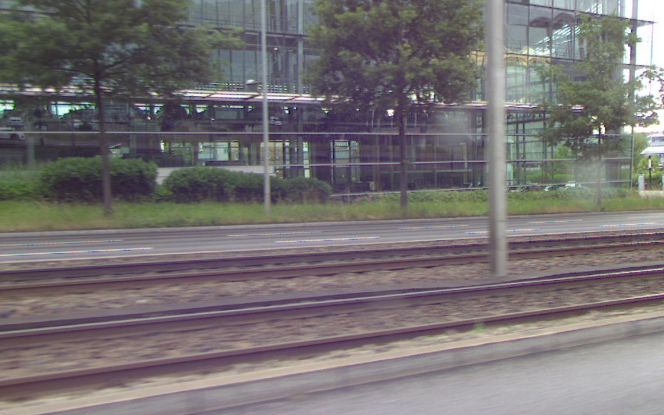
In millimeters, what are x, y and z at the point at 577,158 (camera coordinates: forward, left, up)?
(31666, -12356, 2354)

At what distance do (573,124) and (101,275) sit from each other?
92.3 feet

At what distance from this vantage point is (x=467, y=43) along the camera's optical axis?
27862 mm

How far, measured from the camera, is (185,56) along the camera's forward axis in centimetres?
2149

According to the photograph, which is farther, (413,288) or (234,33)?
(234,33)

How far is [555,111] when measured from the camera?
106ft

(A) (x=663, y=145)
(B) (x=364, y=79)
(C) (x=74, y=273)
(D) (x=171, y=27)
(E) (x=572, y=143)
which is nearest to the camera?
(C) (x=74, y=273)

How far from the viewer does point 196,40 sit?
1901cm

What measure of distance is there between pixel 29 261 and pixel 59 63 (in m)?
12.1

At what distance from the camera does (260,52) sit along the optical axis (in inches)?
925

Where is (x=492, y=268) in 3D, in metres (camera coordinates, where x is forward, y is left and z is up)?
(10.13, -2.55, -0.94)

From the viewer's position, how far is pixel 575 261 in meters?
11.2

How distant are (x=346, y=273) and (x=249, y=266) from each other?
1414mm

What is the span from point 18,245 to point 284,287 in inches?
318

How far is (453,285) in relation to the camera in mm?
8374

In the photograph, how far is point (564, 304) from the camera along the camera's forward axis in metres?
7.34

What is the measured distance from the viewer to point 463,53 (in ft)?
92.0

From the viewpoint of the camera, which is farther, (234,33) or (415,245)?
(234,33)

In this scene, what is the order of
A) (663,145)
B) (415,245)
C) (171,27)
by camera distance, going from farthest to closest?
(663,145) > (171,27) > (415,245)

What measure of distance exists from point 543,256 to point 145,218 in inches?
529

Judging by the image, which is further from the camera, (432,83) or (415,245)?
(432,83)

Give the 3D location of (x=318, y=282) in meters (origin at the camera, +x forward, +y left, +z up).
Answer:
(8.71, 0.18, -0.98)

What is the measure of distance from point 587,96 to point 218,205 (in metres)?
18.7
